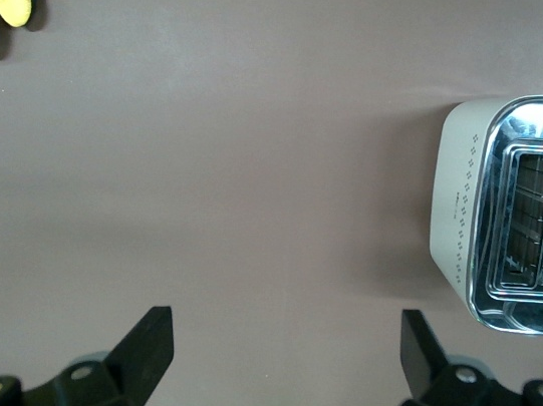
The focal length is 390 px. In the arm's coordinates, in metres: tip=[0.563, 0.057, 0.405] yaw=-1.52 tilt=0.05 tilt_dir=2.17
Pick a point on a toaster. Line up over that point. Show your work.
Toaster: at (532, 199)
Going straight down, the gripper lands at: (317, 177)
Gap right in the image ≈ 0.231 m
Gap up in the image ≈ -0.004 m
Image right, in the arm's axes = (cos(yaw), sin(yaw)) = (cos(-1.52), sin(-1.52)) = (0.051, -0.999)
Image up, in the arm's axes = (-sin(yaw), cos(yaw)) = (0.999, 0.051)
Move = gap right × image right + gap up × image up = 0.231 × (0.051, -0.999) + (-0.004) × (0.999, 0.051) = (0.008, -0.231) m
Target = tip + move = (0.563, 0.057) + (0.008, -0.231) = (0.571, -0.174) m
Distance to move = √(0.008² + (-0.231)²) = 0.231 m
Lined up to begin with (within 0.02 m)? 0.231 ≥ 0.02, so no
